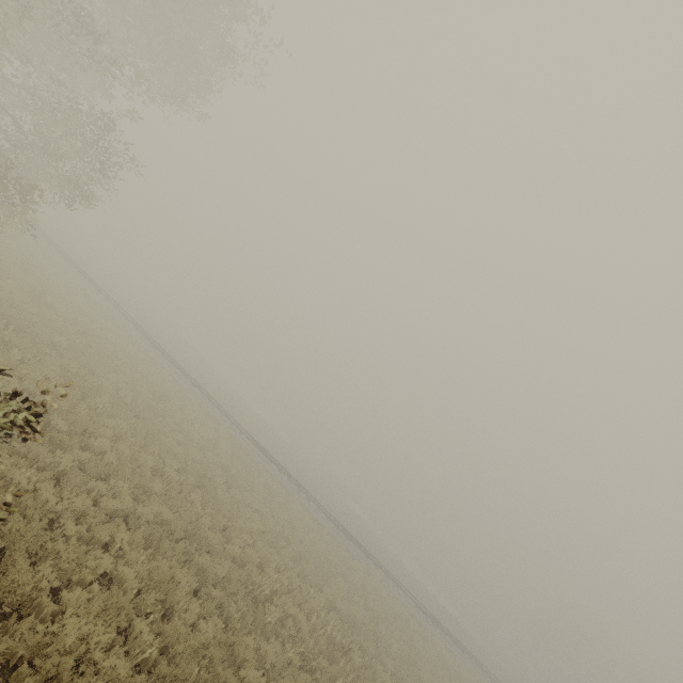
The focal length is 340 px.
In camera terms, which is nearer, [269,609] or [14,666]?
[14,666]

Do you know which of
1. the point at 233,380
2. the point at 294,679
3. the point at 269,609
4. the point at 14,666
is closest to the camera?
the point at 14,666

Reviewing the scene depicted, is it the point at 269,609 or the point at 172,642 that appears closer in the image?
the point at 172,642

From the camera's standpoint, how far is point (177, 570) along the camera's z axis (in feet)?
27.6

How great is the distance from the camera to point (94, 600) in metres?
6.00

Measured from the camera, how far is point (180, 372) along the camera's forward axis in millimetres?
27734

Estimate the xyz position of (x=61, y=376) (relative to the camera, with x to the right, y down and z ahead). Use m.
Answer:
(-9.56, 1.18, 11.65)

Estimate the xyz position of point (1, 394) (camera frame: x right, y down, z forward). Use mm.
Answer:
(-4389, 682, 4410)

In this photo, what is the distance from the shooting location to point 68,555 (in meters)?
6.18

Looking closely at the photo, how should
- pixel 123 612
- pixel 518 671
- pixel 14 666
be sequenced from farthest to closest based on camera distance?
pixel 518 671
pixel 123 612
pixel 14 666

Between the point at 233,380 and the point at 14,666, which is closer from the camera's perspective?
the point at 14,666

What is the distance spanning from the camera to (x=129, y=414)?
13.8 metres

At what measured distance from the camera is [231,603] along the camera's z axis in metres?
9.02

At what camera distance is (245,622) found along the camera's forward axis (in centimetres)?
875

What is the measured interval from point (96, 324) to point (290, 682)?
21.2 meters

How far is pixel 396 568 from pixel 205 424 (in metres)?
30.9

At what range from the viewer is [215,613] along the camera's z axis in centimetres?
845

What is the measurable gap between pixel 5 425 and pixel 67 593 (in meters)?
3.77

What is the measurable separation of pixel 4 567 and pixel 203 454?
12.1 metres

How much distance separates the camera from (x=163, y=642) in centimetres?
640

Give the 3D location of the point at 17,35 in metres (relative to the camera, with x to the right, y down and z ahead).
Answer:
(-13.10, -12.37, 13.81)
